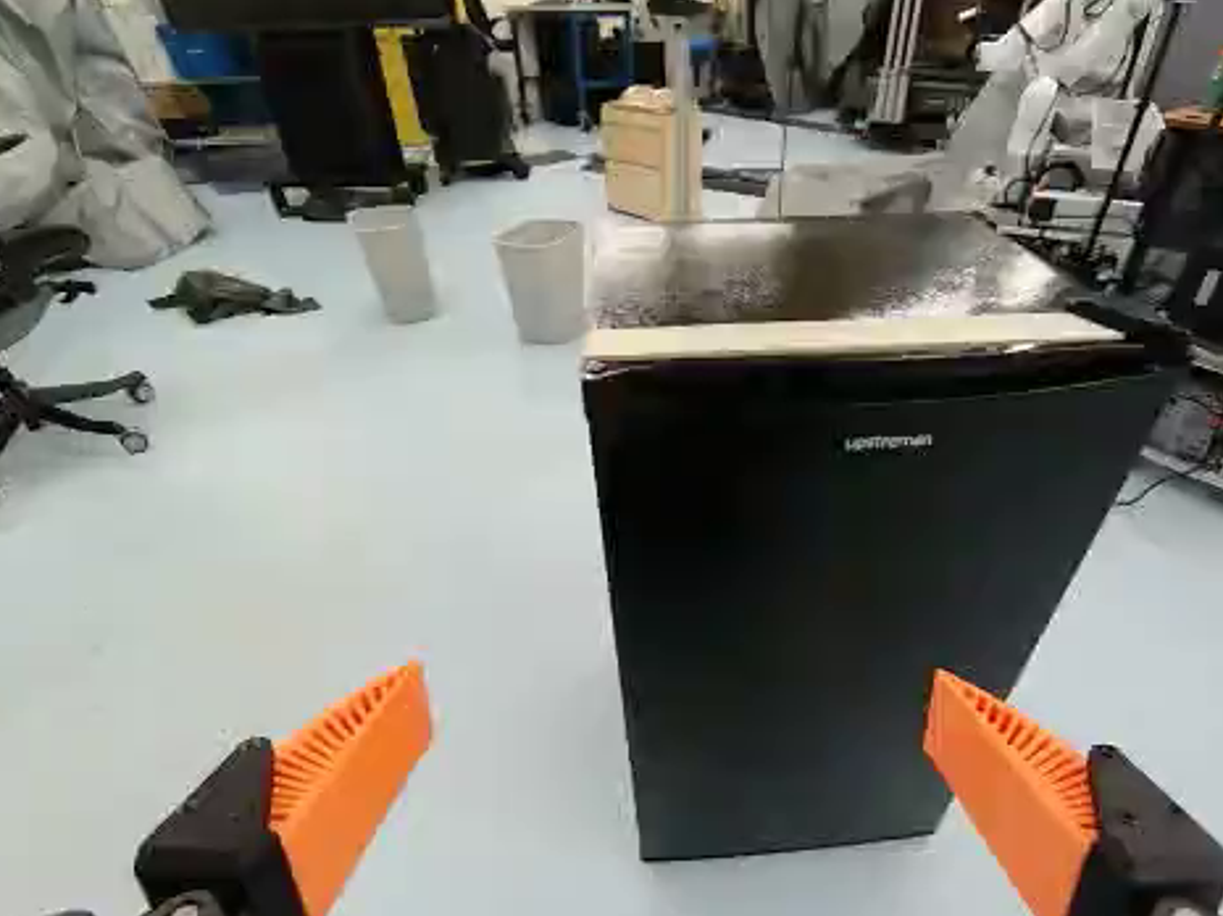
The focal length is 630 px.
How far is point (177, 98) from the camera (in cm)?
499.4
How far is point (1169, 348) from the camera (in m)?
0.479
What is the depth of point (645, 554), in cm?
55.7
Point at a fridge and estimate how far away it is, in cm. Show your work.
Position in the image: (842, 596)
Opposite edges: (606, 551), (1113, 499)
Span in pixels = √((1113 − 606)² + (551 − 499)²) = 510 px
Physical span ≈ 45.6 cm
Distance = focal length × physical span ÷ span in pixels = 630 × 45.6 ÷ 510 = 56.3 cm
